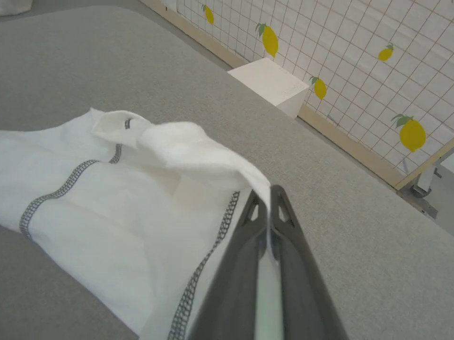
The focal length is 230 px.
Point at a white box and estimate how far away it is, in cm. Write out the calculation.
Location: (266, 78)
Endpoints: (247, 64), (302, 103)
Size in the image = sqrt((302 - 247)^2 + (103 - 64)^2) = 67 px
True size: about 24.6 cm
Distance = focal length * true size / size in the image = 230 * 24.6 / 67 = 84.4 cm
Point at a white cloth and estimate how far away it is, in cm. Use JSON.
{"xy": [127, 223], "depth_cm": 20.3}
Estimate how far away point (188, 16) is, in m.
1.081
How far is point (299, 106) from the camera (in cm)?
91.0
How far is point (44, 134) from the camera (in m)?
0.251
